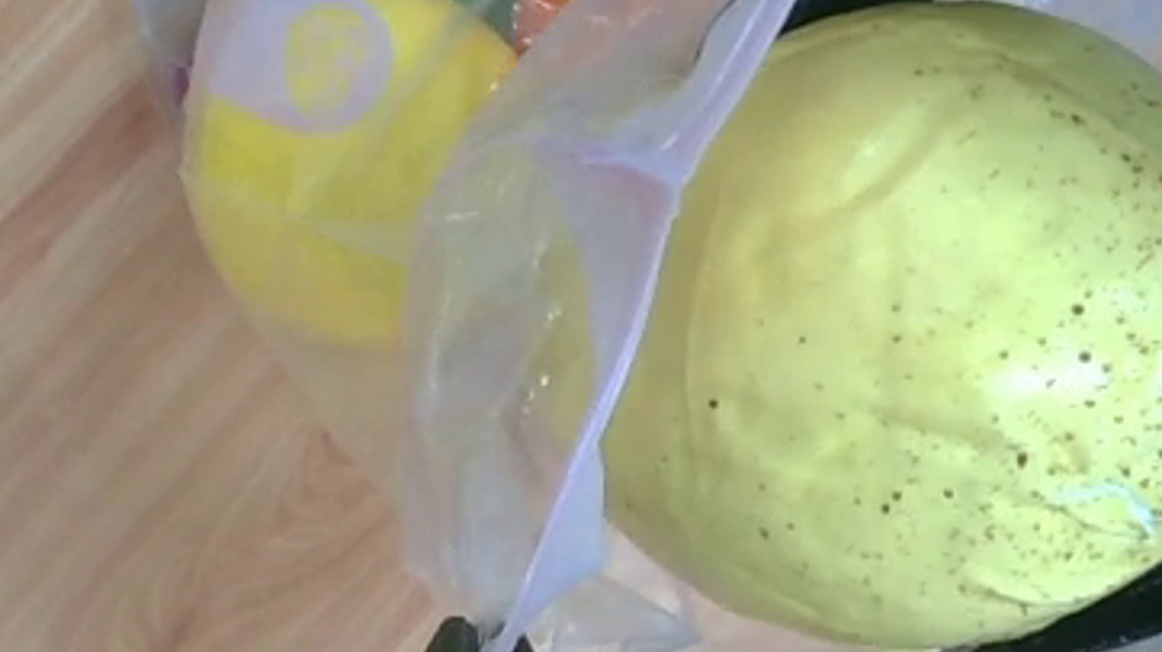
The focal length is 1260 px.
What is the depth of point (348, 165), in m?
0.216
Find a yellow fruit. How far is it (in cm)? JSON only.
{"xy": [996, 332], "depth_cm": 10.9}
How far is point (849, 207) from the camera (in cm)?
11.2
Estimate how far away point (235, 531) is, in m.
0.321
